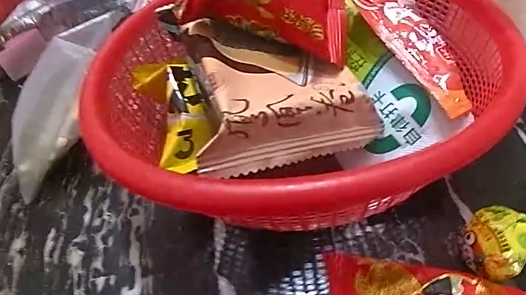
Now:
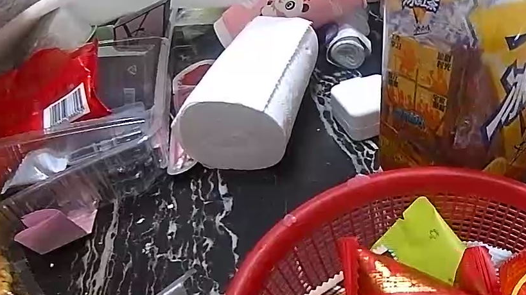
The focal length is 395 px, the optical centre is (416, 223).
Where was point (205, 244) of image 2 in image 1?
hidden
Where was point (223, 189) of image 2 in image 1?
hidden
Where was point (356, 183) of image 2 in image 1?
out of view
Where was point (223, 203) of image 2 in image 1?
hidden
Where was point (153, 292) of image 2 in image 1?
hidden
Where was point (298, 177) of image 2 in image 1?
hidden
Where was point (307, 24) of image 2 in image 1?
out of view
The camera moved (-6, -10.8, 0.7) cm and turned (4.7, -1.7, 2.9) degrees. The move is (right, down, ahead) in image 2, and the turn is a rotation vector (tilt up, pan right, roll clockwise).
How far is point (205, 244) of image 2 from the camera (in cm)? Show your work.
In image 1: hidden, so can't triangulate
Estimated depth ≈ 21.5 cm
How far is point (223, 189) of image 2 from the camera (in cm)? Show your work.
In image 1: hidden, so can't triangulate
Estimated depth ≈ 24.4 cm
